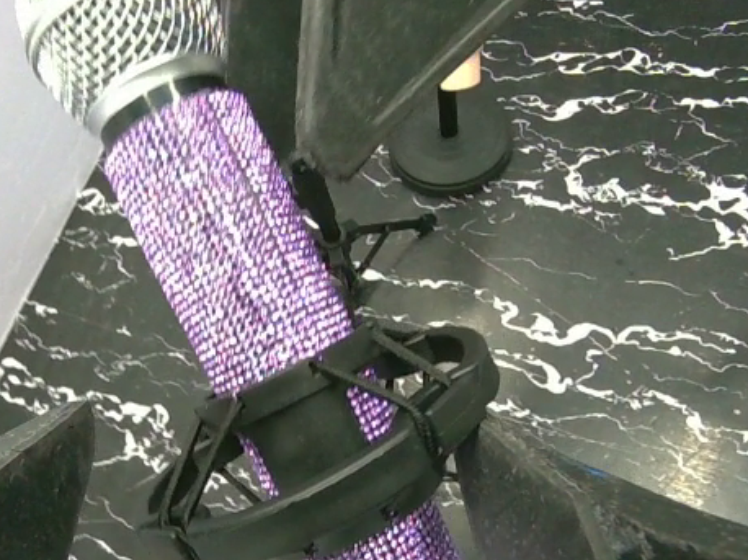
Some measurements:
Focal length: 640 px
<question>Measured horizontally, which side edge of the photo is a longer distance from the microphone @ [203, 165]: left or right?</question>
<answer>right</answer>
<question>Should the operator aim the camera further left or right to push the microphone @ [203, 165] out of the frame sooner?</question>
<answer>right</answer>
